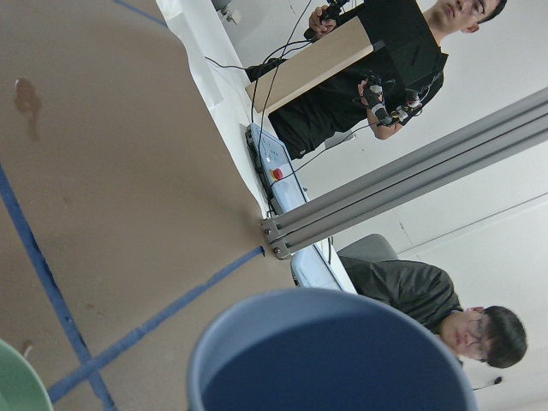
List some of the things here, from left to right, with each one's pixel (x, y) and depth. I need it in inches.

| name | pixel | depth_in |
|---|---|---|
| green bowl | [21, 389] | 7.8 |
| gray chair | [338, 138] | 70.7 |
| wooden board | [349, 42] | 45.2 |
| gray chair | [372, 247] | 62.4 |
| aluminum extrusion beam | [521, 125] | 19.5 |

